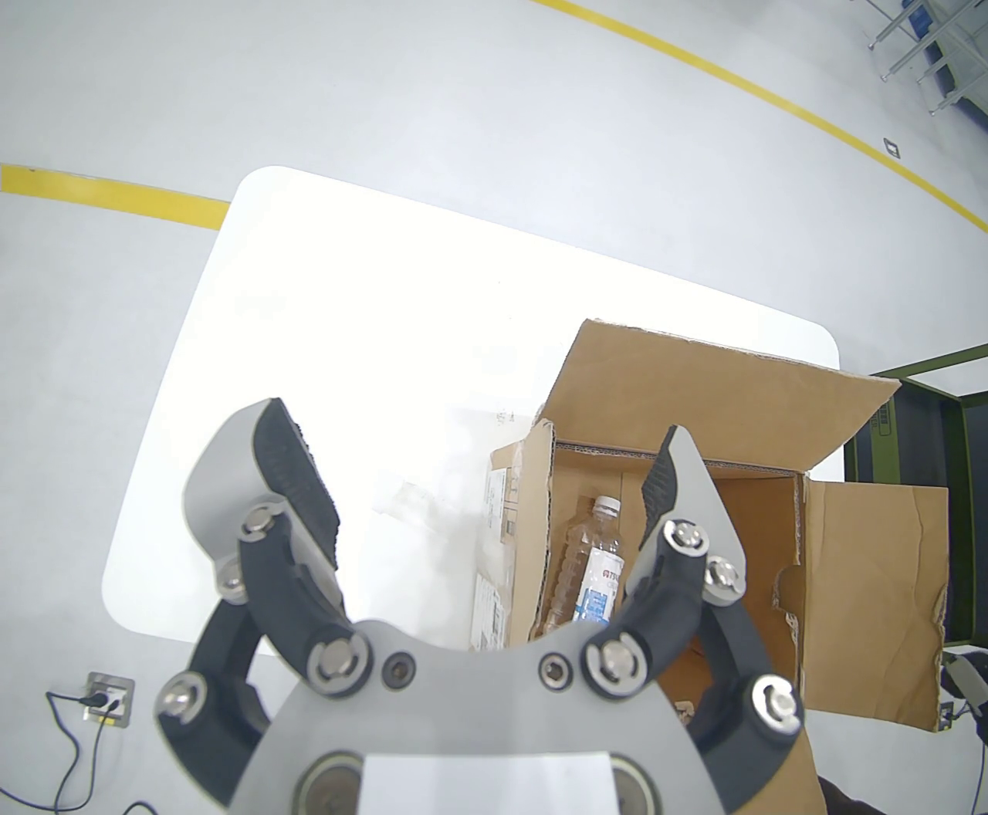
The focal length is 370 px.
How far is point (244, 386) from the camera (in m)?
0.430
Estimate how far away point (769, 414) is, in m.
0.303
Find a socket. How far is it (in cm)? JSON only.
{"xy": [118, 688], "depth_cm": 80.0}
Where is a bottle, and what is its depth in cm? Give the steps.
Location: (584, 593)
Opposite edges: (563, 562), (619, 576)
Size in pixels = sqrt((619 - 563)^2 + (576 - 562)^2) = 58 px
Real size ≈ 6.4 cm
Distance = focal length * real size / size in pixels = 370 * 6.4 / 58 = 40.8 cm
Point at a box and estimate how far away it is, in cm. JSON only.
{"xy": [845, 564], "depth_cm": 33.9}
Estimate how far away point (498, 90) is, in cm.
137.0
